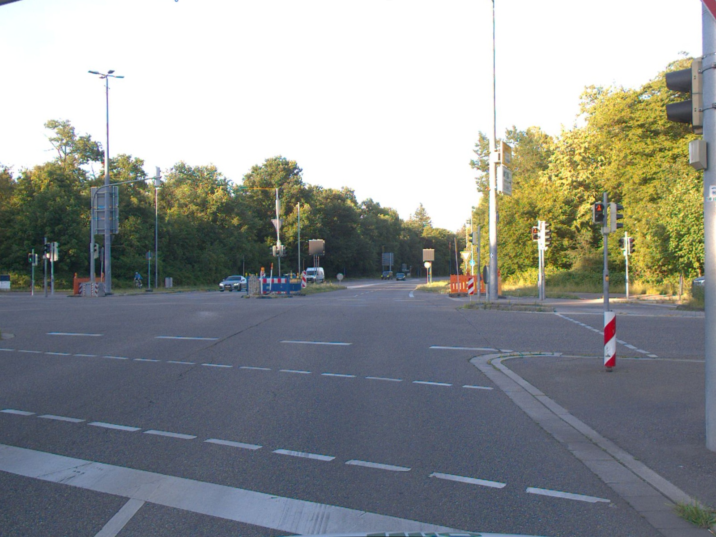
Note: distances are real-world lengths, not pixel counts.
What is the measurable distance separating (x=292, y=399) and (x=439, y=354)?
14.3 feet

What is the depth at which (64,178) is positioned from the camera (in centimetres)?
7930

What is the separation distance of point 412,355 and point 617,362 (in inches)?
128

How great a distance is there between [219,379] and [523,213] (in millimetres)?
54419

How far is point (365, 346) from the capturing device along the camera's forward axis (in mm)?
13470

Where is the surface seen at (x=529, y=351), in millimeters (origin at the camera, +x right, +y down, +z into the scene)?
(2987, 1375, 12483)

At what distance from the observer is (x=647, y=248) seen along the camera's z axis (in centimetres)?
4607

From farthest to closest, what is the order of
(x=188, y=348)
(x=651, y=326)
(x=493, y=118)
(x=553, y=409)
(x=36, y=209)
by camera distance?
1. (x=36, y=209)
2. (x=493, y=118)
3. (x=651, y=326)
4. (x=188, y=348)
5. (x=553, y=409)

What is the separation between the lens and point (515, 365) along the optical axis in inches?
429

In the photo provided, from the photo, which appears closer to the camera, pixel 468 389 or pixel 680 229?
pixel 468 389

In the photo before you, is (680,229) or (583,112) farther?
(583,112)

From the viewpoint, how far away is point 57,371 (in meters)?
10.7

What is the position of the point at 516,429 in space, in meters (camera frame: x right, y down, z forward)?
(1.48, 1.44, 6.73)

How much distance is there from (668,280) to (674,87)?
40803mm

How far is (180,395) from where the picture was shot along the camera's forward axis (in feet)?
28.1

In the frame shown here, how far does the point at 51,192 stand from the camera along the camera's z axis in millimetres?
66788

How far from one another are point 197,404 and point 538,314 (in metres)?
14.2

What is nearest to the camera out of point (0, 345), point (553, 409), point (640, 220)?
point (553, 409)

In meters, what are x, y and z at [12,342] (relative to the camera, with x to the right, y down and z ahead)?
(-7.09, 1.45, 15.15)

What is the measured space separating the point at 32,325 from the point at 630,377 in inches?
630

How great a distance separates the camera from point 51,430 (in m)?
6.81

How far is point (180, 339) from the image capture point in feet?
49.8

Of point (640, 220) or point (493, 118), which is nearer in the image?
point (493, 118)
